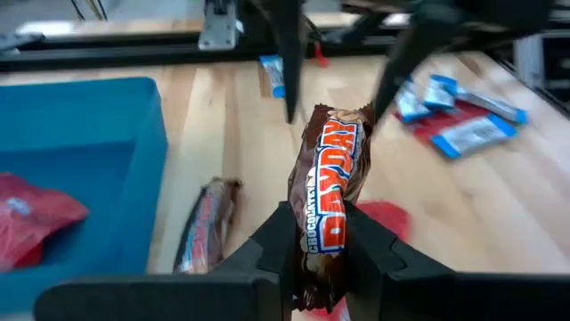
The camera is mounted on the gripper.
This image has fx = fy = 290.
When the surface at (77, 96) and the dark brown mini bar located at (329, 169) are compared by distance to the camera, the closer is the dark brown mini bar located at (329, 169).
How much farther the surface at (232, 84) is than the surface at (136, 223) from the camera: 19.1 centimeters.
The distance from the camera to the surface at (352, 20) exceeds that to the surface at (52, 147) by 21.1 centimeters.
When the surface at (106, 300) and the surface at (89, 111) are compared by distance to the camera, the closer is the surface at (106, 300).
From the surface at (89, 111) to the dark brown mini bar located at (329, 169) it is 28.0 centimeters.
